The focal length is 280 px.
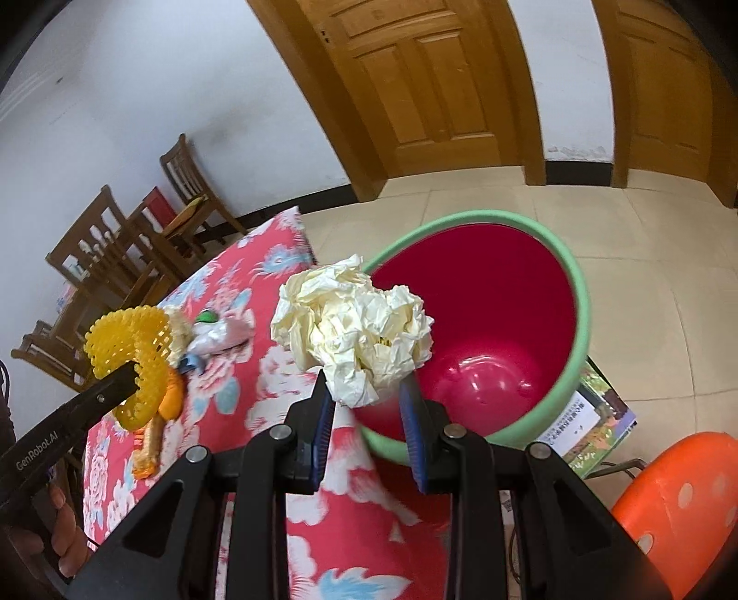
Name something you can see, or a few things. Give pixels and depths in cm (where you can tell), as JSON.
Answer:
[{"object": "pale tiled floor", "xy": [645, 259]}, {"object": "crumpled cream paper ball", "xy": [353, 323], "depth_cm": 10.5}]

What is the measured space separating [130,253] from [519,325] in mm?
1545

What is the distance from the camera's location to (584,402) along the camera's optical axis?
0.989ft

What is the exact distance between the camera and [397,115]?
120.0 centimetres

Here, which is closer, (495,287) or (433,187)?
(495,287)

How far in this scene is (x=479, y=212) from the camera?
0.860ft

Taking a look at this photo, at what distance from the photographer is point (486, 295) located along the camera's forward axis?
0.34m

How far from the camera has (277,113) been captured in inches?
45.62

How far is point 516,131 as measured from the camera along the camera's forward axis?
3.387ft

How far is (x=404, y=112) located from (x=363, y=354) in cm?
147.3

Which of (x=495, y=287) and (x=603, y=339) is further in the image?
(x=603, y=339)

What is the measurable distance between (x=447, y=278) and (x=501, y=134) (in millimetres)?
1229

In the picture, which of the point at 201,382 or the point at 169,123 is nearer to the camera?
the point at 201,382

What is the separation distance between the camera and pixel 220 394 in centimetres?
23.1

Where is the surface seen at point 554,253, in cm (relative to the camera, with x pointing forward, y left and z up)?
(19.7, -15.8, 4.4)

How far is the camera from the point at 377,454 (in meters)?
0.17

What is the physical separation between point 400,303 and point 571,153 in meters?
1.31

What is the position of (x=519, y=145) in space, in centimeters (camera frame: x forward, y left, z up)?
(107.2, -74.5, 78.4)
